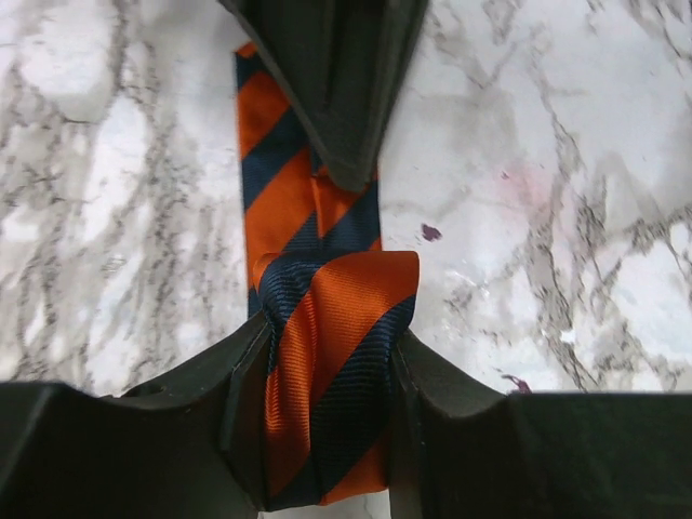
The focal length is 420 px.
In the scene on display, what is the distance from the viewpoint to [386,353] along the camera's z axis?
0.340 feet

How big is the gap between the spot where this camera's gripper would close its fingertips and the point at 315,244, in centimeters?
4.6

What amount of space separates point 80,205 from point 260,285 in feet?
0.398

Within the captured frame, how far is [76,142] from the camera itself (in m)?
0.198

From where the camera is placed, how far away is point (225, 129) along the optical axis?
8.08 inches

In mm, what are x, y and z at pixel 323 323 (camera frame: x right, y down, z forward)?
(-6, 15, 107)

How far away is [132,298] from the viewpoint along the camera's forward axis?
0.179m

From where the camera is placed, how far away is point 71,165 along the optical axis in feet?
0.638

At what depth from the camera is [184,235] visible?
0.189 meters

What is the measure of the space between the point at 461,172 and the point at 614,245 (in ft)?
0.267

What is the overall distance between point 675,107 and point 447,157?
0.442ft

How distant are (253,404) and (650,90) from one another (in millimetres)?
264

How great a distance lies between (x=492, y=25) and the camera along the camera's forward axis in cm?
23.6

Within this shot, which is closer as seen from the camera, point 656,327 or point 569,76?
point 656,327

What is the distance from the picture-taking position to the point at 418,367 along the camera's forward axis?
0.090m

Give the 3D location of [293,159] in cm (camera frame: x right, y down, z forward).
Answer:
(-2.6, -4.9, 19.7)

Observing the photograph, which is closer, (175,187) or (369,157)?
(369,157)

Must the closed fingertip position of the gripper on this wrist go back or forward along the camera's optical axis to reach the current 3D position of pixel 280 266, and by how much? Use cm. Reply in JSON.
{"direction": "back", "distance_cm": 3.1}

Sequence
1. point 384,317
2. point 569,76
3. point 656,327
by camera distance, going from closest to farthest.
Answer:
point 384,317 < point 656,327 < point 569,76

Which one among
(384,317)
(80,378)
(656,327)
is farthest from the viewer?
(656,327)

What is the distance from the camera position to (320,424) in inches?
4.19

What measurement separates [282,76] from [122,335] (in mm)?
124

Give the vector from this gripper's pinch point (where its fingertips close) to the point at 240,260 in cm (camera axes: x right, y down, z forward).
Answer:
(-4.1, -2.1, 3.8)

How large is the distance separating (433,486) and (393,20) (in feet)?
0.443

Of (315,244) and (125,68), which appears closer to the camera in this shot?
(315,244)

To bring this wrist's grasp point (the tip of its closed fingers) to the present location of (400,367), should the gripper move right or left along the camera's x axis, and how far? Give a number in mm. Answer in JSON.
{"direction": "right", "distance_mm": 18}

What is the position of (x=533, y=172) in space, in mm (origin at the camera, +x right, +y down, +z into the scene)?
(92, -46, 210)
